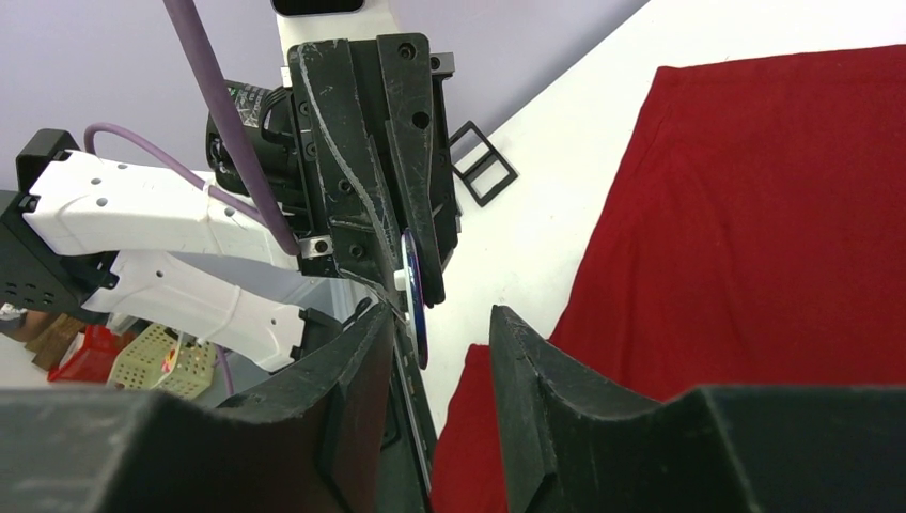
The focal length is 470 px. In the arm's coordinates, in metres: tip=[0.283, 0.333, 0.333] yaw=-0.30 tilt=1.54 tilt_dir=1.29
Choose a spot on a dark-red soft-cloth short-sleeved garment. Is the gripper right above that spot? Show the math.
Dark-red soft-cloth short-sleeved garment: at (740, 283)
Spot straight below the gripper: (688, 486)
Offset right in the image: about 0.091 m
Offset up in the image: about 0.152 m
Image right, in the arm's axes = (cos(yaw), sin(yaw)) = (cos(-0.30), sin(-0.30)) = (0.955, -0.296)
Image up, in the arm's axes = (-sin(yaw), cos(yaw)) = (0.296, 0.955)
Move = offset right * image right + offset up * image up = 0.091 * (0.955, -0.296) + 0.152 * (0.296, 0.955) = (0.132, 0.118) m
New position = tip + move = (0.283, 0.333) + (0.132, 0.118) = (0.415, 0.451) m
Distance to move = sqrt(0.132^2 + 0.118^2) = 0.177 m
Lined up (within 0.02 m)? 0.177 >= 0.02, so no
